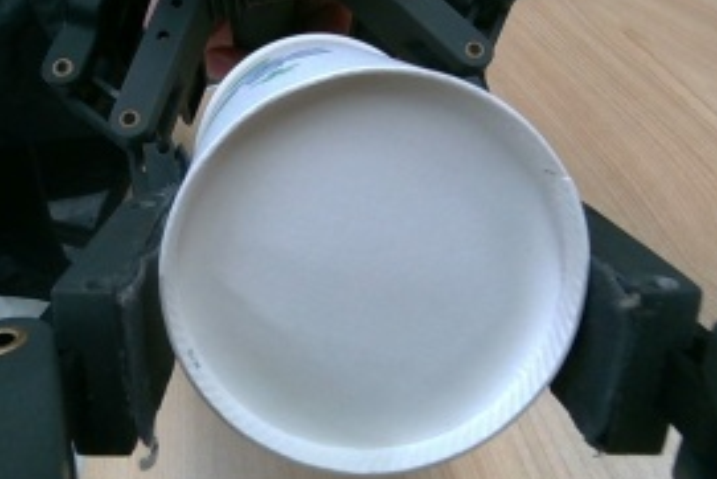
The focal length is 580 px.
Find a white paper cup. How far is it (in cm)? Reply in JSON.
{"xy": [377, 244], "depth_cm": 7.6}
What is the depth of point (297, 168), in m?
0.07
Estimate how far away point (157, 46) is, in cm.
15.0
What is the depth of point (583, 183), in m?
0.28
